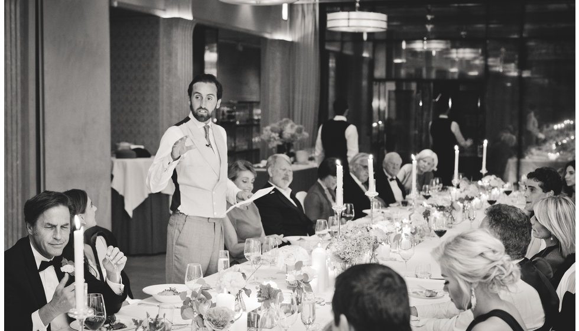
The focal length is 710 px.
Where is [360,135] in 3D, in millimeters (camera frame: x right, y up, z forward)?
(1254, 536, 12461)

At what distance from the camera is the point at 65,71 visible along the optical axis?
6387 mm

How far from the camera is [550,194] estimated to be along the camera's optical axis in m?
4.89

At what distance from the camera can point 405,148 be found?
1223 cm

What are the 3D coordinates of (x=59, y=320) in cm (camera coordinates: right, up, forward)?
(-92, -62, 282)

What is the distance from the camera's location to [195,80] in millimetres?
4020

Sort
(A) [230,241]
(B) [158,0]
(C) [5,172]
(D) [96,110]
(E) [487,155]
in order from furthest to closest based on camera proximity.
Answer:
(E) [487,155] > (B) [158,0] > (D) [96,110] > (C) [5,172] > (A) [230,241]

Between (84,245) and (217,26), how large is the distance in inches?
278

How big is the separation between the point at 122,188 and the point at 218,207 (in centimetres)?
372

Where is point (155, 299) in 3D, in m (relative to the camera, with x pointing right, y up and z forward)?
(-0.59, -0.59, 3.10)

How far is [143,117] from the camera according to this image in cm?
926

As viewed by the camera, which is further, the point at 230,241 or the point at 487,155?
the point at 487,155

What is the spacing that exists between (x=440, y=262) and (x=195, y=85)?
2117mm

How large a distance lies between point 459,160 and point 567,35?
2.62 m

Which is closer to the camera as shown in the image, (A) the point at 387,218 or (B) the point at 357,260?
(B) the point at 357,260

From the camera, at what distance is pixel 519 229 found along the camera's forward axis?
3.08 m

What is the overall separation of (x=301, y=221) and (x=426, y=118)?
7.25 m

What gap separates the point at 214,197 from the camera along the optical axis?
161 inches

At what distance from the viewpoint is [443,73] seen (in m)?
12.1

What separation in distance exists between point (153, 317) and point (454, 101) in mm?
9910

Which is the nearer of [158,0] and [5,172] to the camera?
[5,172]

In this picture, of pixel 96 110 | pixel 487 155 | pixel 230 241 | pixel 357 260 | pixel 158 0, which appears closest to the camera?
pixel 357 260

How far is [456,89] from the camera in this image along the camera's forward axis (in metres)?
11.9
